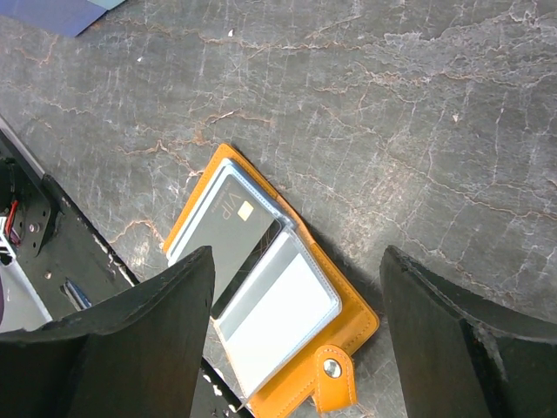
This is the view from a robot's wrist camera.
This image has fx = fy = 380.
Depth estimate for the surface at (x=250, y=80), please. Approximately 0.257 metres.
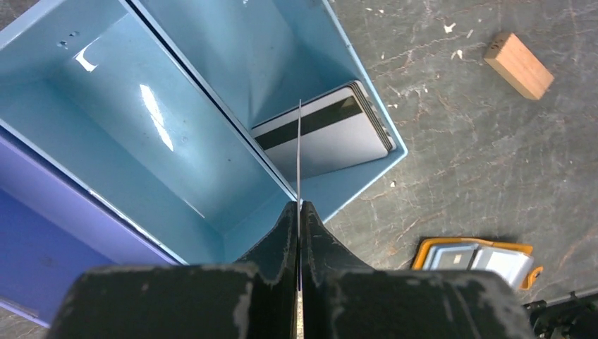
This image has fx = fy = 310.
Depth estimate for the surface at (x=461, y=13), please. Approximately 0.249 metres.
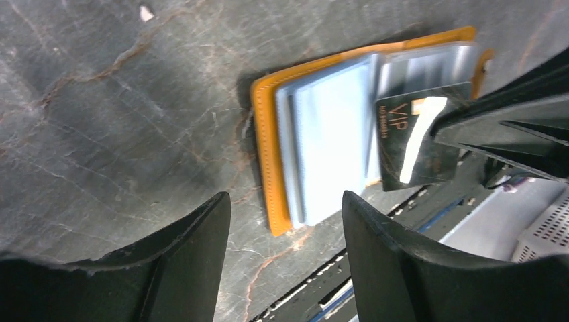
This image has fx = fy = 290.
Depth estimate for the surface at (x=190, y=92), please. Approximately 0.125 metres.
